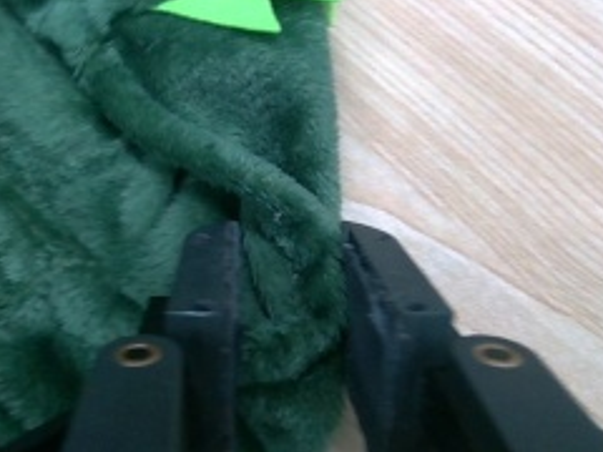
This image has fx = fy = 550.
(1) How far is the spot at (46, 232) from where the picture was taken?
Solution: I'd say 8.6 cm.
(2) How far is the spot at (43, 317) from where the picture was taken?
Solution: I'd say 7.8 cm.
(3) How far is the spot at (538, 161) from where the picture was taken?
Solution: I'd say 13.1 cm.
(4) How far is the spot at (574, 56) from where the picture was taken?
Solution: I'd say 14.3 cm.
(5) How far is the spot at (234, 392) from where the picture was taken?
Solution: I'd say 7.5 cm.
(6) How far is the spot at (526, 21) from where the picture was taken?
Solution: I'd say 14.6 cm.
